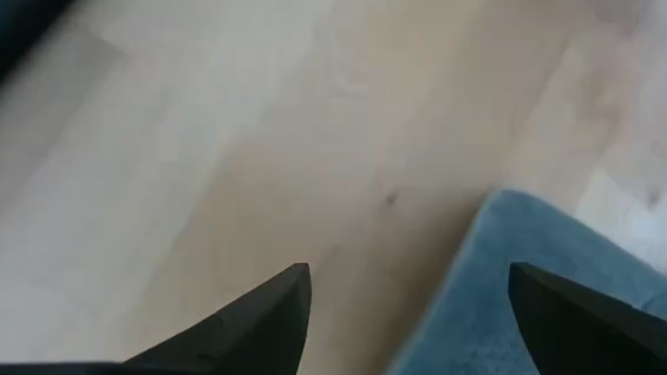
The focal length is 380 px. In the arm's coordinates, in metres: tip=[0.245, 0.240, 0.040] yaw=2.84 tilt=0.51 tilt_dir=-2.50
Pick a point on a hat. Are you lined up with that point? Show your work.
Hat: at (473, 316)
Spot straight below the gripper: (362, 262)
Gap right in the image ≈ 0.050 m
Gap up in the image ≈ -0.025 m
Image right, in the arm's axes = (cos(yaw), sin(yaw)) = (cos(2.84), sin(2.84)) = (-0.955, 0.297)
Image up, in the arm's axes = (-sin(yaw), cos(yaw)) = (-0.297, -0.955)
Move = gap right × image right + gap up × image up = 0.050 × (-0.955, 0.297) + (-0.025) × (-0.297, -0.955) = (-0.040, 0.039) m
Goal = tip + move = (0.245, 0.240) + (-0.040, 0.039) = (0.205, 0.279) m
Length of the move = √((-0.040)² + 0.039²) = 0.056 m
Lined up (within 0.02 m)? 0.056 ≥ 0.02, so no
